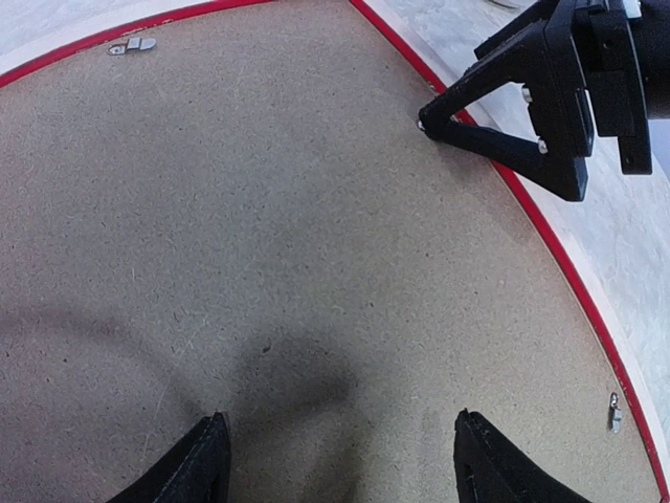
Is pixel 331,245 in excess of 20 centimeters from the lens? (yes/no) No.
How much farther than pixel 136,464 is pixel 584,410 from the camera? 5.6 centimeters.
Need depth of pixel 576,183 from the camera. 11.7 centimeters.
